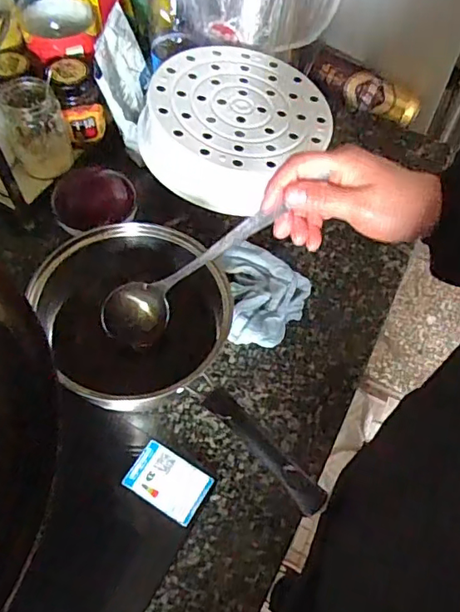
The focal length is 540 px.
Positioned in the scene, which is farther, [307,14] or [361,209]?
[307,14]

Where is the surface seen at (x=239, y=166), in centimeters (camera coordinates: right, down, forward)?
(1.1, -14.8, 55.9)

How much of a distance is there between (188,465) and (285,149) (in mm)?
343

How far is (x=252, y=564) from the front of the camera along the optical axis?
18.50 inches

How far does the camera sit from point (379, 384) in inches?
56.05

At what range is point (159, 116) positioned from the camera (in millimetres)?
578

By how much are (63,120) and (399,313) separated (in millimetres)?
1183

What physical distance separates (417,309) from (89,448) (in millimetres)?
1224

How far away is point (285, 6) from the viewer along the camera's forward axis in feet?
2.158

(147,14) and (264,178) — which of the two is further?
(147,14)

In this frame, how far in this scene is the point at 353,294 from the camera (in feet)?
2.035

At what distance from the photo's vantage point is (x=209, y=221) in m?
0.652

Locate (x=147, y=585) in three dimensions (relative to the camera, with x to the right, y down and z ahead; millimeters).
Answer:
(-79, 268, 528)

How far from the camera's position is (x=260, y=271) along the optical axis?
605mm

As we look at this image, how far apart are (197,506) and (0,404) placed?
20.7 cm

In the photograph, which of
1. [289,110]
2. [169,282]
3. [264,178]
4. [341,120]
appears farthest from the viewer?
[341,120]

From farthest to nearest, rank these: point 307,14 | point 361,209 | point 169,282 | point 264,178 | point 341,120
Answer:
point 341,120 > point 307,14 > point 264,178 > point 169,282 > point 361,209

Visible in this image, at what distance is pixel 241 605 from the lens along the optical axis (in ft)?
1.492

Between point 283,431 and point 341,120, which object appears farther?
point 341,120

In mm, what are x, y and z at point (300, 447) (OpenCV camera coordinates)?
(68, 135, 524)

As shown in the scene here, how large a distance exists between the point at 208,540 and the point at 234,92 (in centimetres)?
47.6

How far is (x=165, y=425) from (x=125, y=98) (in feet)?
1.305

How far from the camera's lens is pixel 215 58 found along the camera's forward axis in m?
0.645
